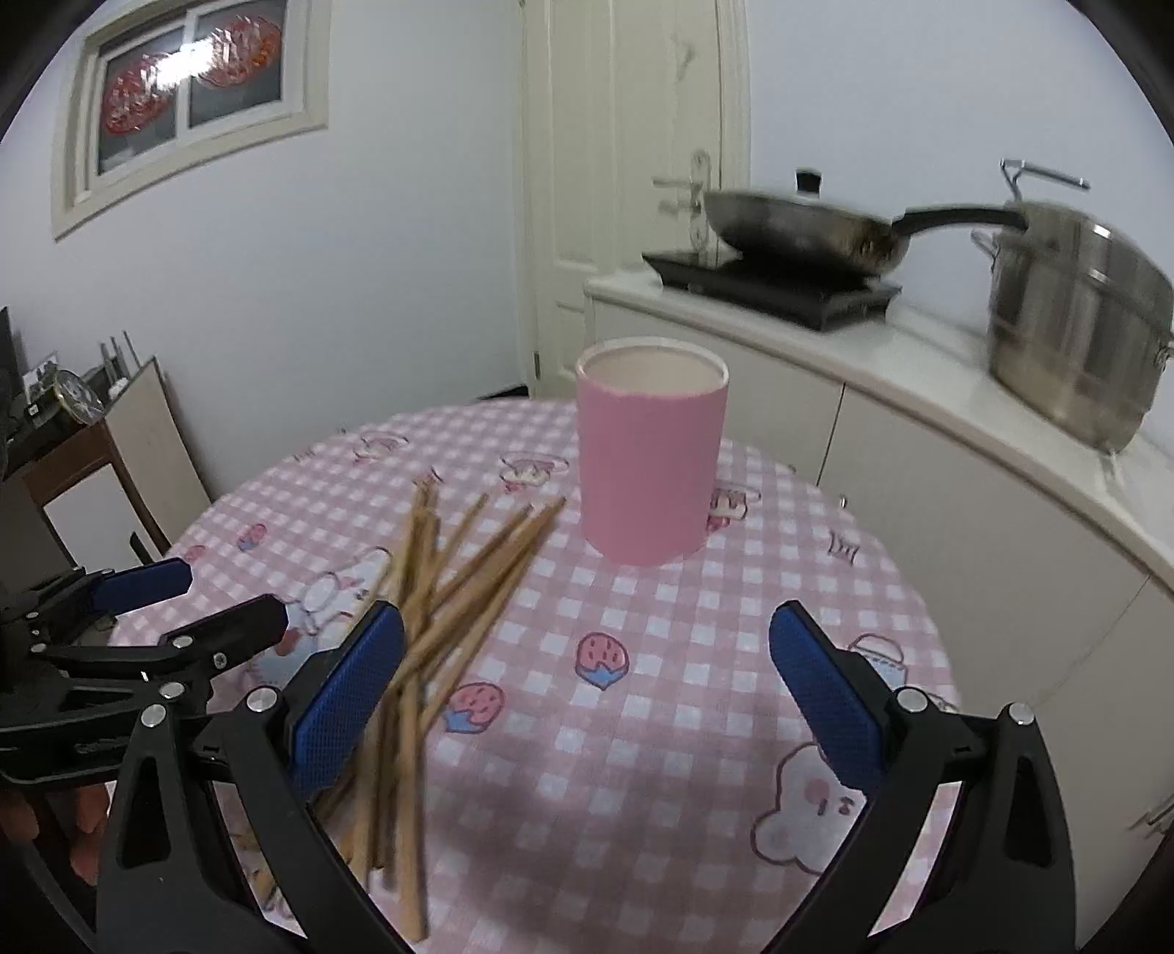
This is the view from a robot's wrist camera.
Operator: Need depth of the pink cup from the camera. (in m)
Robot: 0.198 m
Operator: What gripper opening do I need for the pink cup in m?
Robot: 0.073 m
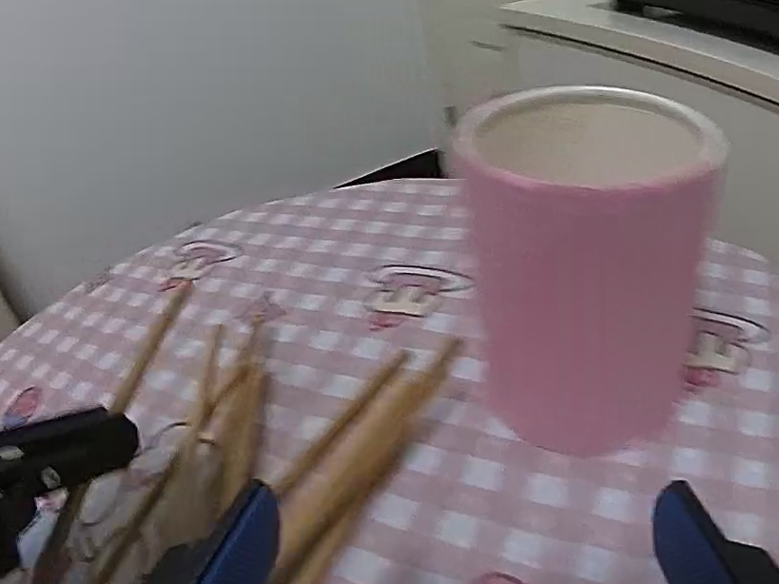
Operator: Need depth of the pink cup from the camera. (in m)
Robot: 0.137 m
